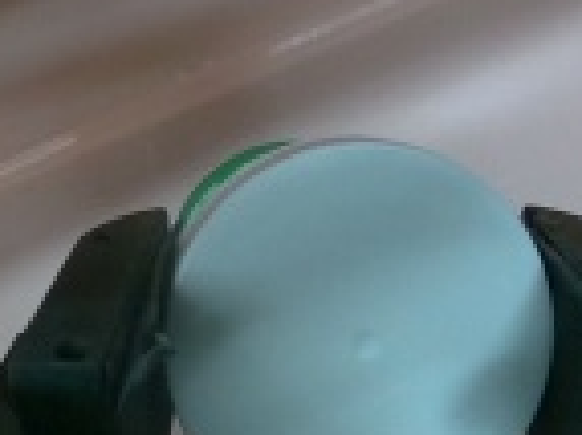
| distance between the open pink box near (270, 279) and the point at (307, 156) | not found |
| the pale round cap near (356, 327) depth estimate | 9 cm |
